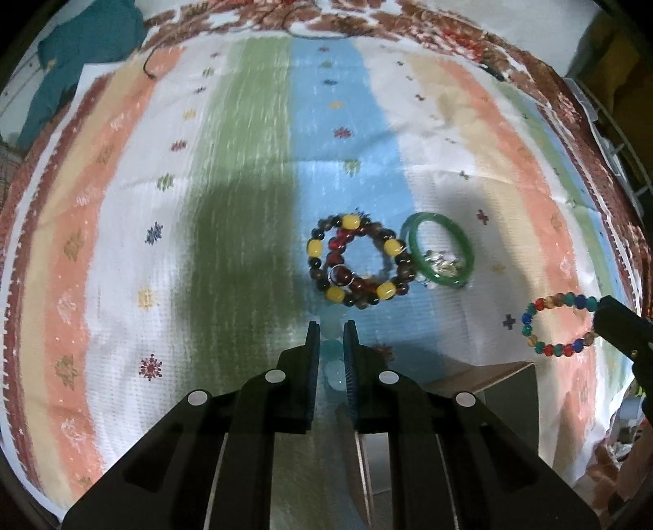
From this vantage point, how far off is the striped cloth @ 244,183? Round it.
roughly 21 cm

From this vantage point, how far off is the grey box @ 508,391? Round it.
roughly 12 cm

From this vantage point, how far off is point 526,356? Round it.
roughly 20 cm

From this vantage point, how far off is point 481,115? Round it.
roughly 32 cm

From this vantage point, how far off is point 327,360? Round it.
roughly 18 cm

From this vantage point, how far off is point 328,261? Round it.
roughly 20 cm

